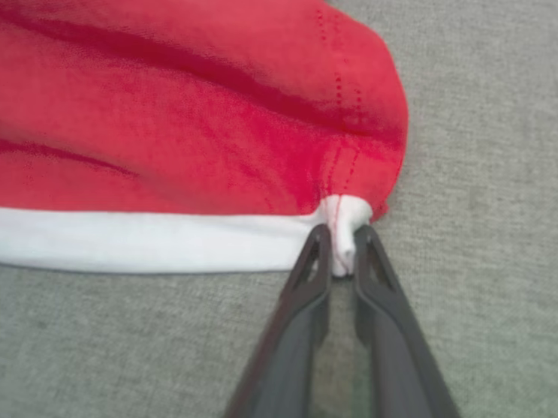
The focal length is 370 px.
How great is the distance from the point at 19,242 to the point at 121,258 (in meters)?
0.03

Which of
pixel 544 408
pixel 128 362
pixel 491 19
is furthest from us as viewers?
pixel 491 19

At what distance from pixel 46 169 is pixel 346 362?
0.09m

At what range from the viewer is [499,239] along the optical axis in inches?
3.55

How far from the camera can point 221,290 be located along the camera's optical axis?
0.313 ft

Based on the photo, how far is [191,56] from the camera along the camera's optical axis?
10.6 cm

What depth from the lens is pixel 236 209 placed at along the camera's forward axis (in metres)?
0.10

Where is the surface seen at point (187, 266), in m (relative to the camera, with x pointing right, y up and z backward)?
(-0.023, -0.015, -0.098)

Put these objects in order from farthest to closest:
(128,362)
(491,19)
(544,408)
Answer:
1. (491,19)
2. (128,362)
3. (544,408)

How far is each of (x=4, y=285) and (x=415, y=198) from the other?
0.363 ft

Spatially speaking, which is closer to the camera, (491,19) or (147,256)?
(147,256)

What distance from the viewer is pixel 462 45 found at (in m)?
0.13

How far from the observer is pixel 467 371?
0.252ft

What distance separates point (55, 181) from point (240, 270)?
2.19 inches

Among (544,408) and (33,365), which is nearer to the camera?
(544,408)

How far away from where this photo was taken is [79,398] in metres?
0.09

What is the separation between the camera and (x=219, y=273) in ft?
0.32

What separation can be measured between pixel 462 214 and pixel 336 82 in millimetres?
49

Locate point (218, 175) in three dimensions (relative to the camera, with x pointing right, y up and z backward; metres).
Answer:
(-0.015, 0.009, -0.101)

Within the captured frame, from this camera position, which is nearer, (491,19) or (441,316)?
(441,316)

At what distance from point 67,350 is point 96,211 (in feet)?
0.11

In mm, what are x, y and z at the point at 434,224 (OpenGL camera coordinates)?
(42, -4, -95)

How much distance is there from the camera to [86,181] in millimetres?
108
